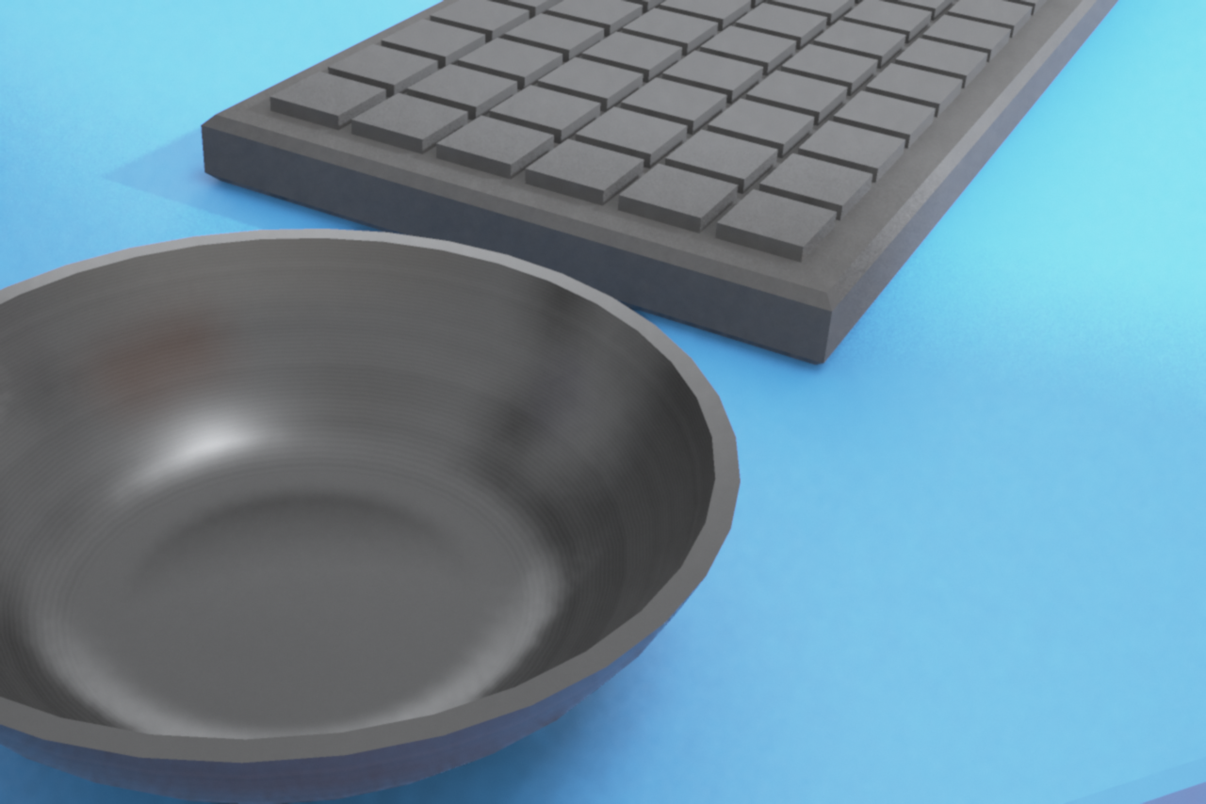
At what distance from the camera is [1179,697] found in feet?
0.681

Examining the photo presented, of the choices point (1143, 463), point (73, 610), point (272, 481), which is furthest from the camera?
point (1143, 463)

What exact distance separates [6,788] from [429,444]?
0.075 meters

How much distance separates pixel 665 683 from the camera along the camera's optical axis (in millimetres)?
204

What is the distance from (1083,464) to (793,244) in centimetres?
6.0

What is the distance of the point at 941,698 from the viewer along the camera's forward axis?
205 millimetres

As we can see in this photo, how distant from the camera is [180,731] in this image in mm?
186

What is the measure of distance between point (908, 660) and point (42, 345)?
0.406ft

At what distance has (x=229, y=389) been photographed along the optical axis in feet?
0.763

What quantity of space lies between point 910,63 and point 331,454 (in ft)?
0.579

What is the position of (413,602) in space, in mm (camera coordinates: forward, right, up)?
(208, -25, -26)

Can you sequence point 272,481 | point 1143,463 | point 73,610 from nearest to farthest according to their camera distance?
1. point 73,610
2. point 272,481
3. point 1143,463

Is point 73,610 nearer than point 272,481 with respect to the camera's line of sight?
Yes

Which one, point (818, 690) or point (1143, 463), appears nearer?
point (818, 690)

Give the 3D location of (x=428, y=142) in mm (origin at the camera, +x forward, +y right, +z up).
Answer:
(300, -33, 49)

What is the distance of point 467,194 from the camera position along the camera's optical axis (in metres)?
0.289

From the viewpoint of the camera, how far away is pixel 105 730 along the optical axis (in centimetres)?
15.1

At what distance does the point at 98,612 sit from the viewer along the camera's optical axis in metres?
0.203

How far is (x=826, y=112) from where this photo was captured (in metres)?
0.325

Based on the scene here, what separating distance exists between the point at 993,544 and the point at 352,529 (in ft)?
0.301

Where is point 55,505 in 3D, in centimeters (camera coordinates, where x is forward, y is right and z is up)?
(21.3, -7.3, -1.4)

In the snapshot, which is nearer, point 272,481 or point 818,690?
point 818,690

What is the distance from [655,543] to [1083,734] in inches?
2.32
